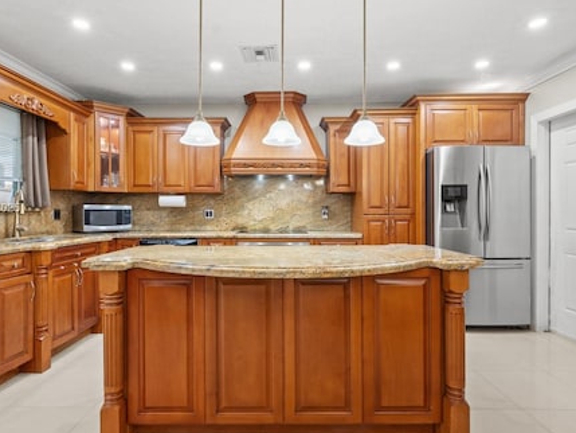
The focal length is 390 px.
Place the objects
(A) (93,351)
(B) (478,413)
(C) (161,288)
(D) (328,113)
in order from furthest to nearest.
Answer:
(D) (328,113), (A) (93,351), (B) (478,413), (C) (161,288)

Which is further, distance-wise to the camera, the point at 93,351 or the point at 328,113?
the point at 328,113

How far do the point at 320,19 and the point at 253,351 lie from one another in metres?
2.32

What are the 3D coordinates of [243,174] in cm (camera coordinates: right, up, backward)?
(-53, 50, -458)

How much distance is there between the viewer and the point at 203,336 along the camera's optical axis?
6.67 ft

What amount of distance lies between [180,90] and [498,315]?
165 inches

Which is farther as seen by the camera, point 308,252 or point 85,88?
point 85,88

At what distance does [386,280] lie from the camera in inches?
80.7

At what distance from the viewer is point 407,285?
6.73 feet

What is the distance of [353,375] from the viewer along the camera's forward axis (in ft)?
6.73

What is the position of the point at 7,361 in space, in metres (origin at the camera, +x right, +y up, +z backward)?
(-1.93, -0.99, -2.65)

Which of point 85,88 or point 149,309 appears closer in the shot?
point 149,309

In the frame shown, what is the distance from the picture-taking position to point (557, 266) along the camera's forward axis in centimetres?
401

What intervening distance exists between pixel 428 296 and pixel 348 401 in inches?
27.2

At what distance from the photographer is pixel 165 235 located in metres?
4.27

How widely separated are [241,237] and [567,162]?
133 inches

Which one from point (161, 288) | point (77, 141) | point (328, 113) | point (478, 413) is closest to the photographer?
point (161, 288)

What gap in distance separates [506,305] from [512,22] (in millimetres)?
2647

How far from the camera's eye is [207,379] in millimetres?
2039

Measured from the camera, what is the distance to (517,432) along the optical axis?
86.7 inches

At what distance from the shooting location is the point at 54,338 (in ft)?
10.3

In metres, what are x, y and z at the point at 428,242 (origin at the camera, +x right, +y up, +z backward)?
(1.46, -0.27, -4.11)

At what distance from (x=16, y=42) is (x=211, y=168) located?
7.24 ft
